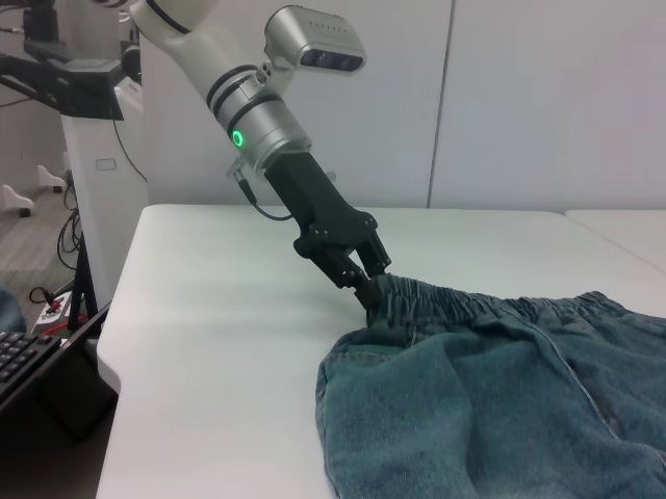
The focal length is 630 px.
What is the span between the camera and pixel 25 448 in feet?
1.788

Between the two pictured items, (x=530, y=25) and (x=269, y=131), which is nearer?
(x=269, y=131)

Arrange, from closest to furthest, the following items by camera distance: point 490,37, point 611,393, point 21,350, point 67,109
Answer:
point 611,393
point 21,350
point 490,37
point 67,109

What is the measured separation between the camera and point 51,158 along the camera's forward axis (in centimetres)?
330.7

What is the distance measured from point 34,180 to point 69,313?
1.477 metres

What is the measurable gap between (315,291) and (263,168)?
15.0cm

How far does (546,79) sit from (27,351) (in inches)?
27.39

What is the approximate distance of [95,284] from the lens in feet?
5.861

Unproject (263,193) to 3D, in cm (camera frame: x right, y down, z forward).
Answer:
(-10.4, -7.8, 85.9)

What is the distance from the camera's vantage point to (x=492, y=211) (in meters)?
0.910

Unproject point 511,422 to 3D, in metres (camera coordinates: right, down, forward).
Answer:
(0.111, 0.111, 0.410)

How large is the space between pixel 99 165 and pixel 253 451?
143.3 cm

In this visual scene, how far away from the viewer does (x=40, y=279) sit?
2.298m

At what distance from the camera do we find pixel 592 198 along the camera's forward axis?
936 mm

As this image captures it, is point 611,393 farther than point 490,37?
No

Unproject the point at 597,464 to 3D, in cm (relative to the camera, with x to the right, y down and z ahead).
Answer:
(14.8, 12.3, 36.6)

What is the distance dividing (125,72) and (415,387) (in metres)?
1.404

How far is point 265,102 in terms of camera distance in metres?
0.492

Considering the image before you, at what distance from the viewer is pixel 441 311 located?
523mm

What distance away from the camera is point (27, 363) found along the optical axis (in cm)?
58.6

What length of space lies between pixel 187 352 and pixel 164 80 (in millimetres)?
428

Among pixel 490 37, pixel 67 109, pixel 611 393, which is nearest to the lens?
pixel 611 393

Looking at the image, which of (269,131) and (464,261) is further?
(464,261)
